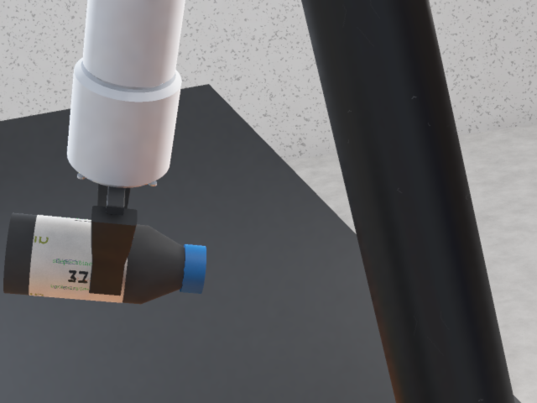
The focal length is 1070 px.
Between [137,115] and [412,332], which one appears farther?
[137,115]

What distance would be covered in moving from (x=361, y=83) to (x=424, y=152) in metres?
0.04

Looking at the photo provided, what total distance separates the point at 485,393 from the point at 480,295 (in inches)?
1.57

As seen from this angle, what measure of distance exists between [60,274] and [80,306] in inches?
17.58

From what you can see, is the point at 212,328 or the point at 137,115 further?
the point at 212,328

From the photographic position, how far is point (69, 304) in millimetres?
1077

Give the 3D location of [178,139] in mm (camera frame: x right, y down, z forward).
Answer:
(-140, -96, 1653)

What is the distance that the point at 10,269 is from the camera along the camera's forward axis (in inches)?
24.68

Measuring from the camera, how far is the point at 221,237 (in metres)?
1.21

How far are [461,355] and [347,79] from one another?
0.389 feet

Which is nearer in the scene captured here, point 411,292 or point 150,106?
point 411,292

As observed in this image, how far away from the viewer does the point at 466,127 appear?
3.89 metres

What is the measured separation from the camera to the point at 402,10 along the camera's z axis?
0.40 m

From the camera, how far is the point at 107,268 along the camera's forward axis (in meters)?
0.62

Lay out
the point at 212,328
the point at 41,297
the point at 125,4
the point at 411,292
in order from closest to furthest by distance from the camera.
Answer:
the point at 411,292
the point at 125,4
the point at 212,328
the point at 41,297

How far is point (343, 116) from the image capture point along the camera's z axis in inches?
16.30

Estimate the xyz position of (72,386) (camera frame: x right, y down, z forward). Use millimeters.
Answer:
(-166, 157, 903)

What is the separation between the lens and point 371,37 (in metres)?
0.40

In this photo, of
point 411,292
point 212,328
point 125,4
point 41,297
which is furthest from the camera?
point 41,297

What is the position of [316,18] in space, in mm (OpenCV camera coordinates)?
(19, -70, 408)

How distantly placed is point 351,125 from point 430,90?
0.108 ft

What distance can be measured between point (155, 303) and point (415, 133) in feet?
2.22

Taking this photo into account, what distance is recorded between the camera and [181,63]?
3.75m
